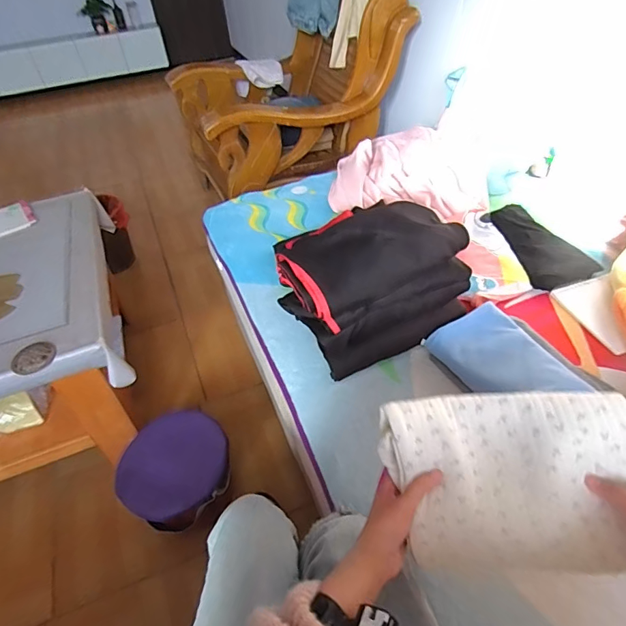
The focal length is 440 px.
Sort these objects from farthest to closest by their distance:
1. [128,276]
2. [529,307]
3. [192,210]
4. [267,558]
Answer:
[192,210] → [128,276] → [529,307] → [267,558]

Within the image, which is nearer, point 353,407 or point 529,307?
point 353,407

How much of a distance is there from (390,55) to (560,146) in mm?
698

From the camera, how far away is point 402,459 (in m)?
0.483

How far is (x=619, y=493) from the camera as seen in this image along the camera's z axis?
1.409 ft

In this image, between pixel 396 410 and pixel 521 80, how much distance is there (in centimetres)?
116.2

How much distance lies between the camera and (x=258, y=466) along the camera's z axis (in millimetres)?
1167

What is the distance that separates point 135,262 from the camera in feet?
6.086

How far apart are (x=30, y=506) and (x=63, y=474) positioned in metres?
0.095

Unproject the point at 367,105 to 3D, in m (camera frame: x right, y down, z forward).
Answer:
(0.201, -0.769, 1.642)

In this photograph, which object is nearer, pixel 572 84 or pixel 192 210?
pixel 572 84

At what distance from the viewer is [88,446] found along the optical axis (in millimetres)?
1096

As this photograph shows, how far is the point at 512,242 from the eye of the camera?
0.972 metres

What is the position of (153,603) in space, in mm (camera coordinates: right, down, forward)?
(-341, 622, 948)

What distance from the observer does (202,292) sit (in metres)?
1.650

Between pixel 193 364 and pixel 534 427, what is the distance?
1.134 meters

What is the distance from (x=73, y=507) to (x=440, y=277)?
39.58 inches

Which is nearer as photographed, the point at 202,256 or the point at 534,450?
the point at 534,450

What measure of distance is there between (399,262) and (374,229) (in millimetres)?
103

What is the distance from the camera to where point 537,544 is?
44.4cm

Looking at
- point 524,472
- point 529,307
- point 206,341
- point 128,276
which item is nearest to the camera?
point 524,472

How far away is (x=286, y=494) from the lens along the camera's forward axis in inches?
42.77

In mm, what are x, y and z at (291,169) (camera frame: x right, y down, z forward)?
(-87, -584, 1804)
